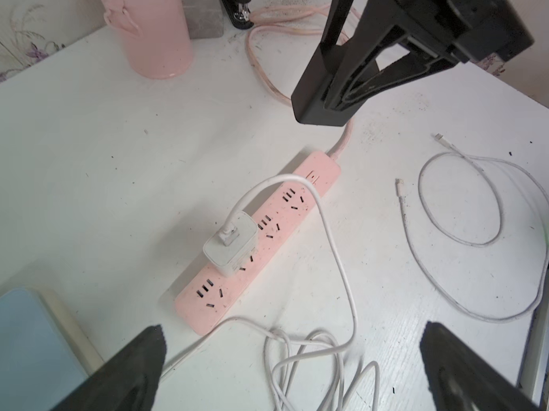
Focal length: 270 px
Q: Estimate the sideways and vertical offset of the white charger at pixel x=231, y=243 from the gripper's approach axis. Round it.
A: You'd move 5 cm left and 5 cm down.
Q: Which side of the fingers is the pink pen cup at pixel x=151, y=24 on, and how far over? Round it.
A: About 17 cm left, I think.
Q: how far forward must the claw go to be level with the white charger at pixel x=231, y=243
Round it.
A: Roughly 11 cm.
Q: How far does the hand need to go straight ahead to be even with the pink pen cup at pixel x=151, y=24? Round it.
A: 31 cm.
